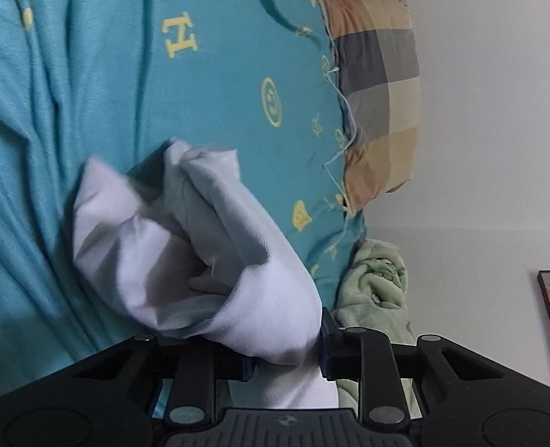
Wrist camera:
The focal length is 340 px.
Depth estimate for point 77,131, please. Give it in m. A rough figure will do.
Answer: 0.17 metres
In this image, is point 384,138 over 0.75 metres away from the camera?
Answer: yes
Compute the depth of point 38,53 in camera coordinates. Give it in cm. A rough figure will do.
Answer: 13 centimetres
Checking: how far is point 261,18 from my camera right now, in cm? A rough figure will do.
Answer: 43 centimetres
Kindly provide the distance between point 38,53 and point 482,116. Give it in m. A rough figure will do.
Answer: 1.38 metres
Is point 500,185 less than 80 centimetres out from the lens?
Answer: no
